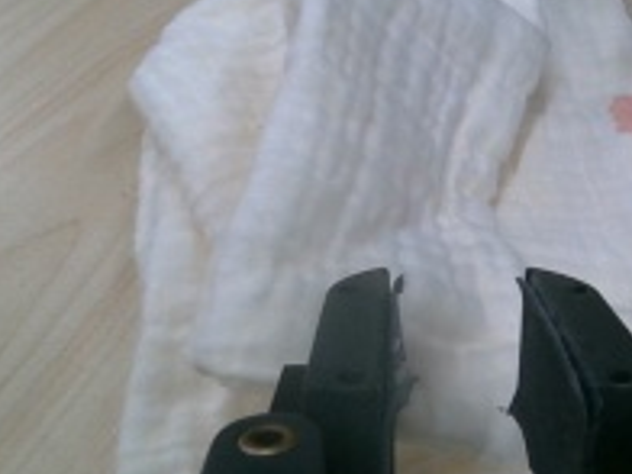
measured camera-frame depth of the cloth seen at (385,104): 5 inches
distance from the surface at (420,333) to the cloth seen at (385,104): 2 inches
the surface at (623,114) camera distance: 8 inches
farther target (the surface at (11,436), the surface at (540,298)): the surface at (11,436)
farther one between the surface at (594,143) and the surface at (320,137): the surface at (594,143)
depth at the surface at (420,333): 5 inches
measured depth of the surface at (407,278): 5 inches
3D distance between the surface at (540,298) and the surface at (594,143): 4 inches
